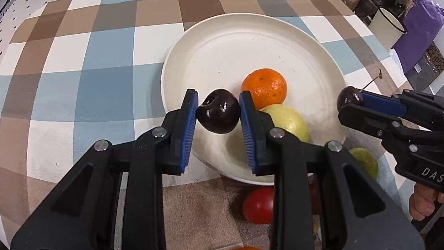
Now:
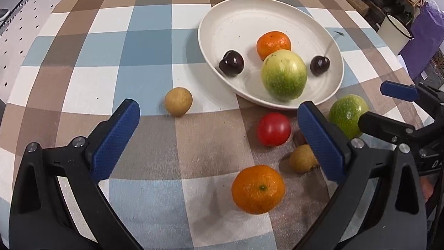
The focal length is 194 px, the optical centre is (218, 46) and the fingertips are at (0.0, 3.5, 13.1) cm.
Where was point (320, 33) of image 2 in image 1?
[321, 57]
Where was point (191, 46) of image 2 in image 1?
[157, 90]
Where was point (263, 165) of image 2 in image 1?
[253, 247]
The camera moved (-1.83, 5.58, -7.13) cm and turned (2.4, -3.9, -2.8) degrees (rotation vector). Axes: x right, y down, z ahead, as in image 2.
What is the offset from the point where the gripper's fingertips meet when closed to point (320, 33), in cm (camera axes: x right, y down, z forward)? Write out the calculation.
Match in image 1: (321, 57)
Lens distortion: too large to triangulate
Depth ≈ 30.4 cm
Right of the camera ≈ 17.9 cm
Down from the camera ≈ -2.2 cm
From the fingertips = (right, down, depth) − fingertips = (17.9, -2.2, 30.4) − (0.0, 3.5, 13.1) = (17.9, -5.7, 17.3) cm
Is that point where the fingertips would close? no
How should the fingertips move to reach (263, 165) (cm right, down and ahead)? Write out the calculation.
Match in image 1: (253, 247)
Lens distortion: too large to triangulate
Depth ≈ 14.2 cm
Right of the camera ≈ 4.0 cm
Down from the camera ≈ 10.5 cm
From the fingertips = (right, down, depth) − fingertips = (4.0, 10.5, 14.2) − (0.0, 3.5, 13.1) = (4.0, 7.0, 1.1) cm
Is that point where the fingertips would close? no
